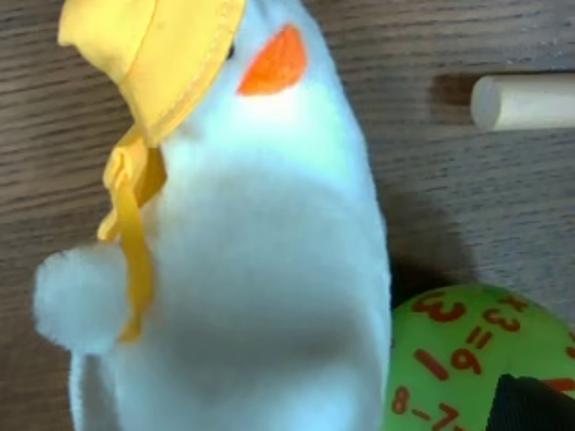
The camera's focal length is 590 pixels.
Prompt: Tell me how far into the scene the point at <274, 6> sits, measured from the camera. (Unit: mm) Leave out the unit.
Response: 120

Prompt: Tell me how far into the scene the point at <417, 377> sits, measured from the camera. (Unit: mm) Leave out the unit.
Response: 144

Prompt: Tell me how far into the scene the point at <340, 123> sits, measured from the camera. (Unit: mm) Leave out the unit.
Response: 125

